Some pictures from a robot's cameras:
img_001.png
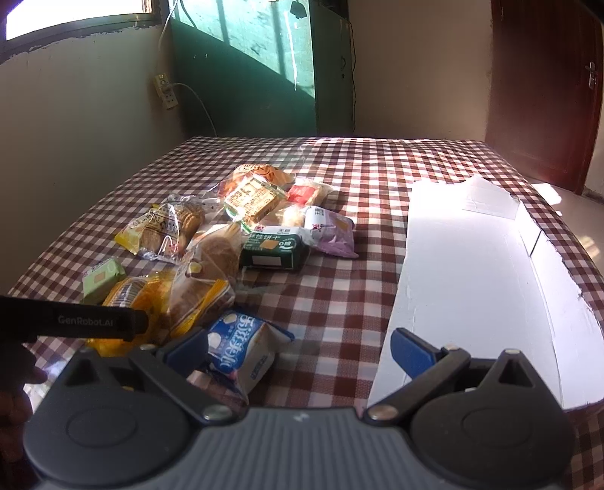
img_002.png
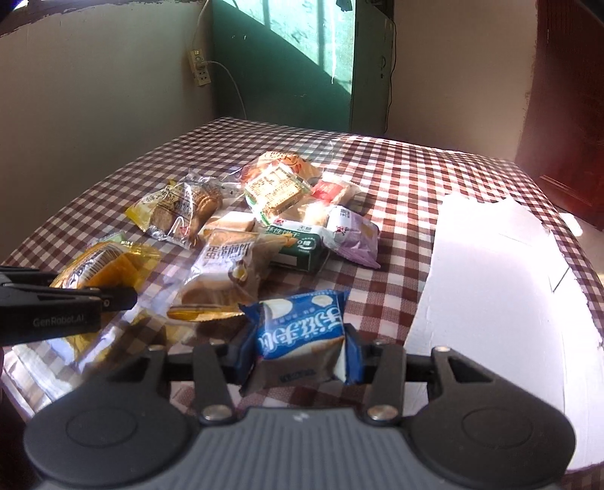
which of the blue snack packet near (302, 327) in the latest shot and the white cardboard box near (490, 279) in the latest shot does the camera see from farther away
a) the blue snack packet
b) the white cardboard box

b

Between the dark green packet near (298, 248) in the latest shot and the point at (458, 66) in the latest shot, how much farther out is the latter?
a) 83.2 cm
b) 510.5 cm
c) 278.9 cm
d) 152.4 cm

a

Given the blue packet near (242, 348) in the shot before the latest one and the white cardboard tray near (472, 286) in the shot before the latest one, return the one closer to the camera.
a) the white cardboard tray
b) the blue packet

b

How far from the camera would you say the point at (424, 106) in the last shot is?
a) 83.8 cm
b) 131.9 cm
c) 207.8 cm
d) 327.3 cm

b

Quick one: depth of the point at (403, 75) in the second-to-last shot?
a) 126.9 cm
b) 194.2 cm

a

